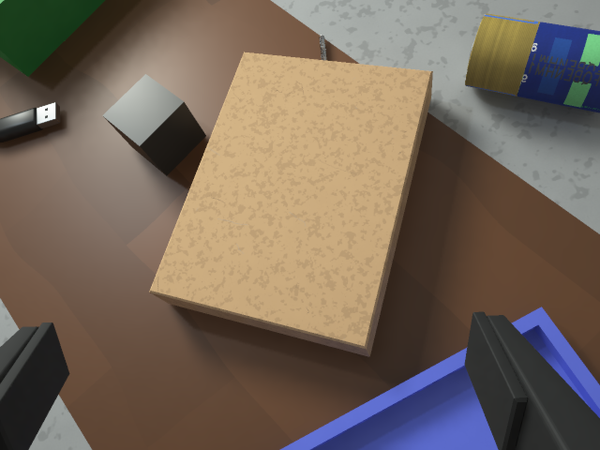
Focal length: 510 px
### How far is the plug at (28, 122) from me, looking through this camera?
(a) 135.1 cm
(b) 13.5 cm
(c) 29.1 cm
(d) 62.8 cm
c

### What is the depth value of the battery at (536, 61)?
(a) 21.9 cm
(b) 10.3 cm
a

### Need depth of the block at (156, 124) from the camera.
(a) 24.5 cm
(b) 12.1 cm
a

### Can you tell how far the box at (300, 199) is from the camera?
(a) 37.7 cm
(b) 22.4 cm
b

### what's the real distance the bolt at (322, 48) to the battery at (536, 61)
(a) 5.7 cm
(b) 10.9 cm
b

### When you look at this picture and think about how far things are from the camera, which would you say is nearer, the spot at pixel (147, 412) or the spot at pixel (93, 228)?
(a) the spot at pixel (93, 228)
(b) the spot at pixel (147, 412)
b

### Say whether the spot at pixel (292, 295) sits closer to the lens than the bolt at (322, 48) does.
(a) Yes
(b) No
a

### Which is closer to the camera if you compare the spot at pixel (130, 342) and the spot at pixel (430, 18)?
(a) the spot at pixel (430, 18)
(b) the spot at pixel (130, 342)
b

